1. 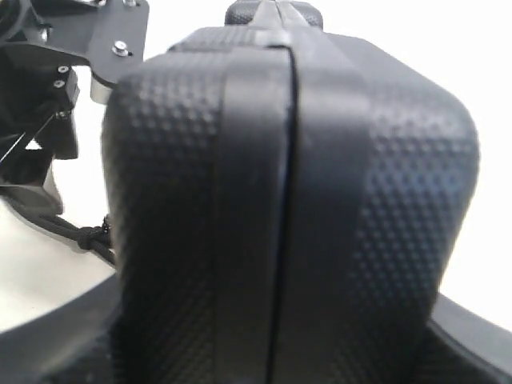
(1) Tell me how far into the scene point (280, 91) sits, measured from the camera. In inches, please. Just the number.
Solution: 2.2
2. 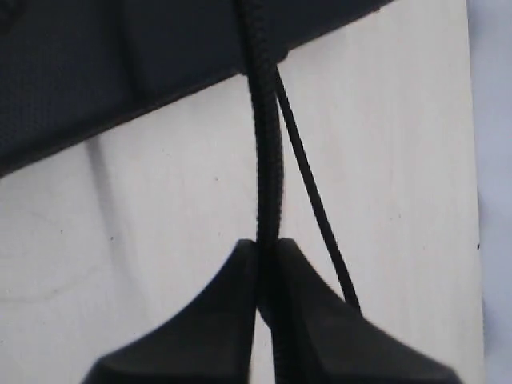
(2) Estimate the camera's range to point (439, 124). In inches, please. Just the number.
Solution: 16.4
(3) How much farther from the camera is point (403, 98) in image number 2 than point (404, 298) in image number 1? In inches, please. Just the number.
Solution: 12.1
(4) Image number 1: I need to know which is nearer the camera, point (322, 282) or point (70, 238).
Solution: point (322, 282)
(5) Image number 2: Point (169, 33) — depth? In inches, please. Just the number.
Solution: 6.1
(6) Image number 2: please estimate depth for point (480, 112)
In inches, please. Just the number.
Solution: 17.9
